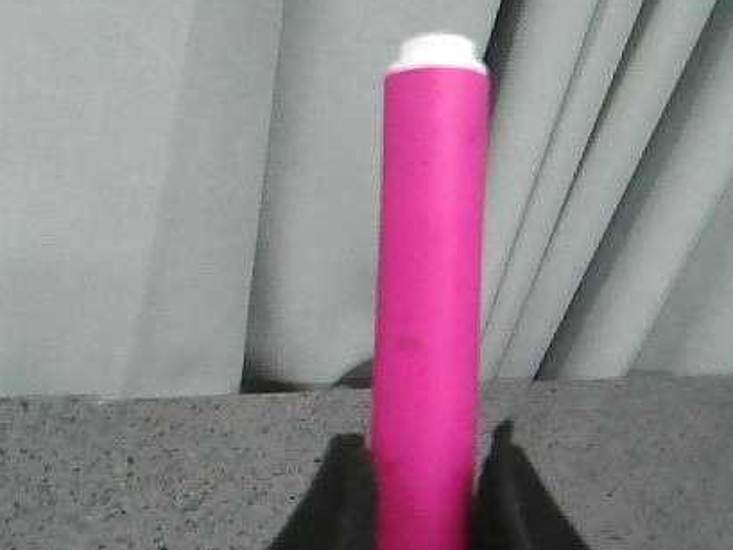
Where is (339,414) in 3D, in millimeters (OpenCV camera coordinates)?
(-12, 65, 412)

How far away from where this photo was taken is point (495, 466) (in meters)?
0.10

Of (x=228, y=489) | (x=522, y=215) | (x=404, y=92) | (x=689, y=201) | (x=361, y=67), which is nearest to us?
(x=404, y=92)

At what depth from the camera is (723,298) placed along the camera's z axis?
56.8 centimetres

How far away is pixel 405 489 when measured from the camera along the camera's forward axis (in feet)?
0.36

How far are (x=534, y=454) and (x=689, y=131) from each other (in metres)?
0.20

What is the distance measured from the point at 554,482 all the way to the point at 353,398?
103mm

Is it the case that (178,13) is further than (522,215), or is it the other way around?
(522,215)

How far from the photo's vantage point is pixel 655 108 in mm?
450

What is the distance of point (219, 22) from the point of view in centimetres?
29.3

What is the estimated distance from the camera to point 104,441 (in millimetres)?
351

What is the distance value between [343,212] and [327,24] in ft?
0.29

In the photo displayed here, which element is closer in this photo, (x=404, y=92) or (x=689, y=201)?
(x=404, y=92)

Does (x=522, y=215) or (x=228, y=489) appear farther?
(x=522, y=215)

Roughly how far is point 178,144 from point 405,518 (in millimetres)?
225

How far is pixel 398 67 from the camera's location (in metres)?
0.11

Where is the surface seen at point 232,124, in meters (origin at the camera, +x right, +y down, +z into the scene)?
(-0.048, -0.054, 0.323)

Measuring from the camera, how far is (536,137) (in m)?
0.41

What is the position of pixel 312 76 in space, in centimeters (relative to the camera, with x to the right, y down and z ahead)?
(-2.2, -8.4, 37.2)

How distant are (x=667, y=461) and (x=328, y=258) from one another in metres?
0.21

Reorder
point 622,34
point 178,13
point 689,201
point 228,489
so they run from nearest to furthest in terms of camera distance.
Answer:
point 178,13, point 228,489, point 622,34, point 689,201

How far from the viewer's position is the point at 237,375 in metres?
0.41

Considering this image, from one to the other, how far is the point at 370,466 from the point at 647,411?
0.44 meters
